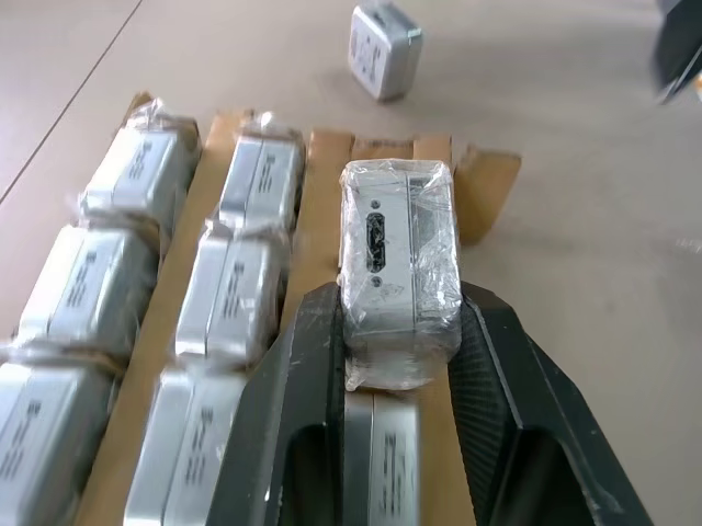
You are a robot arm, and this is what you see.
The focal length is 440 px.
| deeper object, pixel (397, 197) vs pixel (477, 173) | Pixel (477, 173) |
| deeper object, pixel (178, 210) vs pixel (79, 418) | Pixel (178, 210) |
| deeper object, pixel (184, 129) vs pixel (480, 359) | Pixel (184, 129) |
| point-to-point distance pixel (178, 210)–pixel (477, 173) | 119 millimetres |
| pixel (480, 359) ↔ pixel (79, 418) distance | 107 millimetres |
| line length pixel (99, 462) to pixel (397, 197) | 107 millimetres |
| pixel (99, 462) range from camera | 116 millimetres |
